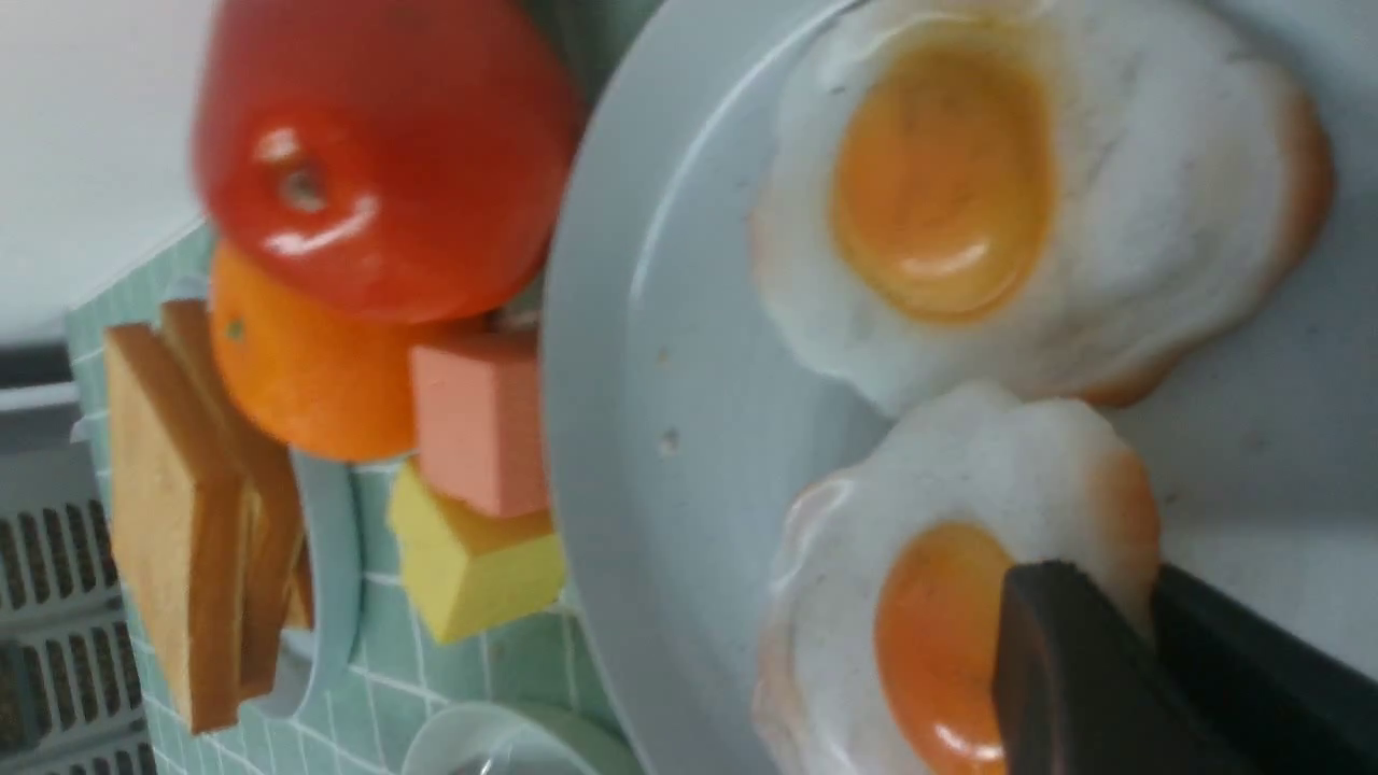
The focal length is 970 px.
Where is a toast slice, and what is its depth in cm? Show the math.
Location: (179, 498)
Endpoints: (177, 363), (189, 728)
Size in the image = √((189 − 177)² + (728 − 363)²) = 365 px
Physical size ≈ 13.8 cm
Depth = focal length × physical size / size in the image = 970 × 13.8 / 365 = 36.7 cm
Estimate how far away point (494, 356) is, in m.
0.218
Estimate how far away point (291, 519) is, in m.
0.347
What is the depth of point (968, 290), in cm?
14.7
